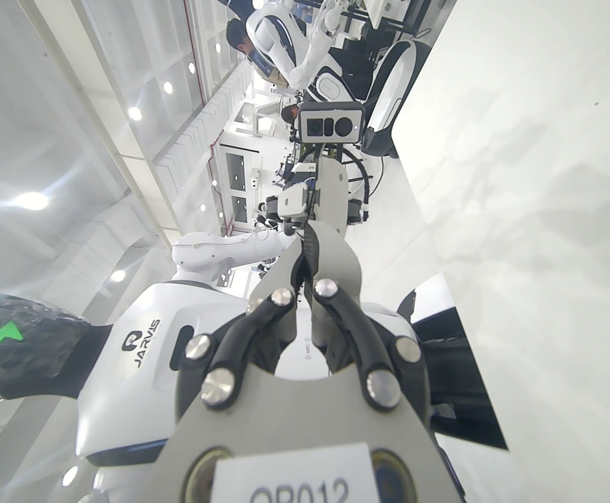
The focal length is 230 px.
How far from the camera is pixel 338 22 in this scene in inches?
41.28

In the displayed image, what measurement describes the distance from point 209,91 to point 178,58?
3.066ft

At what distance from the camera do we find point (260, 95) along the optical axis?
5745 mm

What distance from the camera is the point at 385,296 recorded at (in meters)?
1.879

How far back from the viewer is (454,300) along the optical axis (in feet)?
0.865

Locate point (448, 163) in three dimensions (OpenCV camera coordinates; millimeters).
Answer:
(205, -114, 310)

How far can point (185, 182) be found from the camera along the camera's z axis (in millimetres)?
4835

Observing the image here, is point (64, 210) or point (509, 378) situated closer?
point (509, 378)

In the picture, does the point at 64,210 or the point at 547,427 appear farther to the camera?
the point at 64,210

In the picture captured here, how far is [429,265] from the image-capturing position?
1.391m

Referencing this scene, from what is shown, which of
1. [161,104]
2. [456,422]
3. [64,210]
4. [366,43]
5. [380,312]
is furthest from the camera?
[161,104]

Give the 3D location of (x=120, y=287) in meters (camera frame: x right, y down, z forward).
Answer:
(-3.657, 0.886, 4.123)

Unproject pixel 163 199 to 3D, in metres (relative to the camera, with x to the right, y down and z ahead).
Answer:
(-2.862, -0.841, 4.207)

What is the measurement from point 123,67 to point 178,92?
4.299ft

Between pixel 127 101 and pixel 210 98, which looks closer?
pixel 127 101

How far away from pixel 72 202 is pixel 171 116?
2.537 metres

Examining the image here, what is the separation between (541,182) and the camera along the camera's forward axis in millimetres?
194

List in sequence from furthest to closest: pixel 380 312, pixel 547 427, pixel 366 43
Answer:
pixel 366 43
pixel 380 312
pixel 547 427

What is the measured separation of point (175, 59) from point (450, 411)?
6.224 meters

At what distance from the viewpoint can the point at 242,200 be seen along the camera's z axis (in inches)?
245.91

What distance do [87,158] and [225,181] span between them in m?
2.984

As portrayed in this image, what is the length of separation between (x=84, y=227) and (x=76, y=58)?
230.5cm

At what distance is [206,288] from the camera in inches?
19.14
